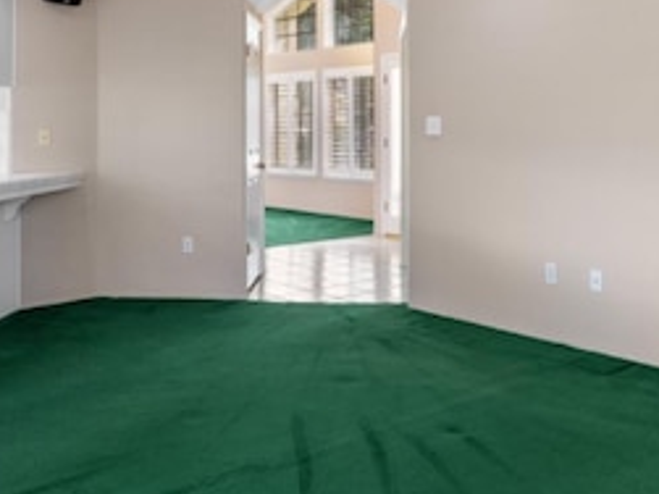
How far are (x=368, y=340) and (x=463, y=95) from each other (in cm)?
170

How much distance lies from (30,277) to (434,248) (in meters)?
2.86

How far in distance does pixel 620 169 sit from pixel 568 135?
38 cm

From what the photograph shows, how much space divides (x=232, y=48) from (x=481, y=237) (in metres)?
2.26

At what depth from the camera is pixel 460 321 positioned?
17.2 ft

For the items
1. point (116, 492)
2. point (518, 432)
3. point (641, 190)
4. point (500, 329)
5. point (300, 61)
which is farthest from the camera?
point (300, 61)

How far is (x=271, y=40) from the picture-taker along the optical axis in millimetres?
11397

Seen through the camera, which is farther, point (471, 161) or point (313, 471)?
point (471, 161)

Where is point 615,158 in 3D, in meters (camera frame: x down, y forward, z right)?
(-0.50, 4.27, 1.59)

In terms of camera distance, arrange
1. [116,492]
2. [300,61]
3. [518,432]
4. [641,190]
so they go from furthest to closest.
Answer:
[300,61], [641,190], [518,432], [116,492]

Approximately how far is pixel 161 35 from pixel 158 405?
300 centimetres

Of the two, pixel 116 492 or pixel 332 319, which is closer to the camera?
pixel 116 492

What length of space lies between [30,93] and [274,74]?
6.30 metres

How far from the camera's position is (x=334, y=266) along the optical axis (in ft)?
23.7

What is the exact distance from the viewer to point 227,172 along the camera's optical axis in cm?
571

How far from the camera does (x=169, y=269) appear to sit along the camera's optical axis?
5.87m

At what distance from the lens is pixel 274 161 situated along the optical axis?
11.6 metres

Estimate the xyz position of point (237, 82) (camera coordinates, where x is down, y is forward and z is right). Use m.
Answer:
(-1.23, 5.61, -0.68)

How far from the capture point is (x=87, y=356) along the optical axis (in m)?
4.49

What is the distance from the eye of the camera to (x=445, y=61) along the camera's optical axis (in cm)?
512

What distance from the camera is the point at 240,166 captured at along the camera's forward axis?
18.7 ft

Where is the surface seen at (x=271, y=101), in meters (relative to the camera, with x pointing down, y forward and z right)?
(-2.23, 11.44, -0.87)
